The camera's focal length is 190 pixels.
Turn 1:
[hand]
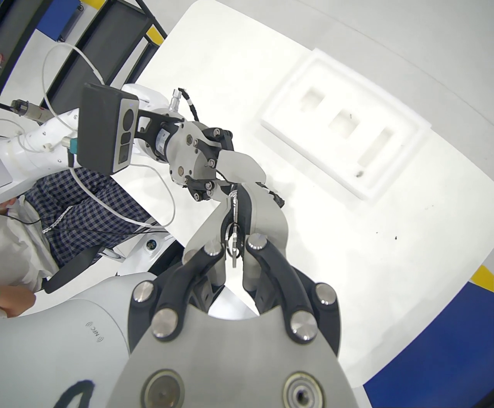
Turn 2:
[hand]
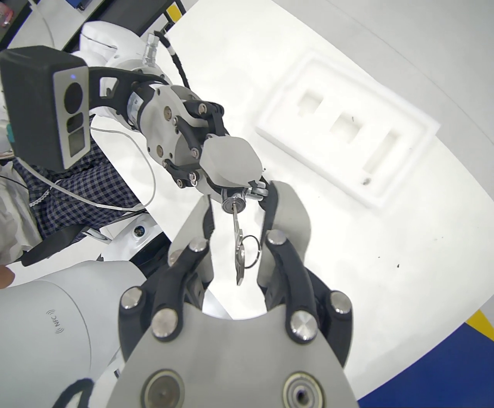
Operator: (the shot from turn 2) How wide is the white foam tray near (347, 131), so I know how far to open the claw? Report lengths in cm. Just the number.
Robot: 22.3
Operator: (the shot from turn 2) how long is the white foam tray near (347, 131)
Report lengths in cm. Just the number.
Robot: 32.3
